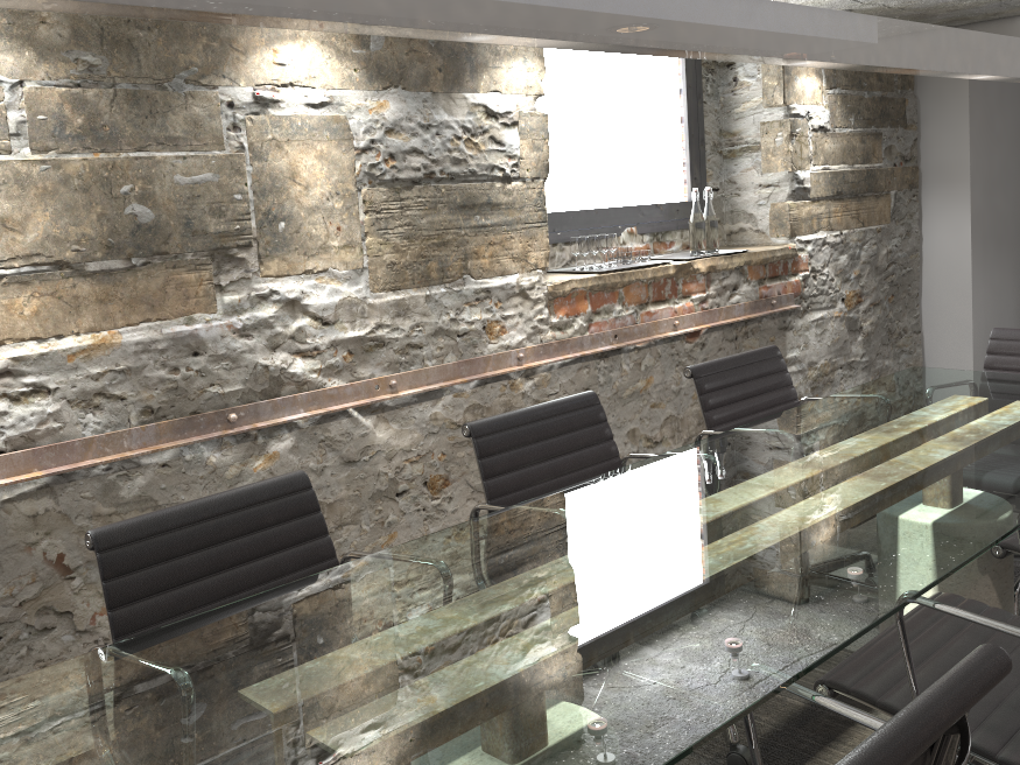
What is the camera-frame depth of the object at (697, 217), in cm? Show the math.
Edges: (695, 187), (698, 254)
True size parallel to the image plane: about 29.4 cm
Apparent size = sqrt((698 - 695)^2 + (254 - 187)^2) = 67 px
Focal length: about 1030 px
Distance from the camera = focal length * true size / apparent size = 1030 * 29.4 / 67 = 452.0 cm
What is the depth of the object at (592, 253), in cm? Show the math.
Edges: (570, 259), (621, 259)
True size parallel to the image plane: about 20.4 cm
Apparent size = 621 - 570 = 51 px
Distance from the camera = focal length * true size / apparent size = 1030 * 20.4 / 51 = 412.0 cm
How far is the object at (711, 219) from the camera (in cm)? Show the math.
Edges: (709, 186), (712, 253)
True size parallel to the image plane: about 30.3 cm
Apparent size = sqrt((712 - 709)^2 + (253 - 186)^2) = 67 px
Distance from the camera = focal length * true size / apparent size = 1030 * 30.3 / 67 = 465.8 cm
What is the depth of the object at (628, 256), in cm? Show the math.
Edges: (605, 255), (650, 253)
True size parallel to the image plane: about 18.9 cm
Apparent size = sqrt((650 - 605)^2 + (255 - 253)^2) = 45 px
Distance from the camera = focal length * true size / apparent size = 1030 * 18.9 / 45 = 432.6 cm
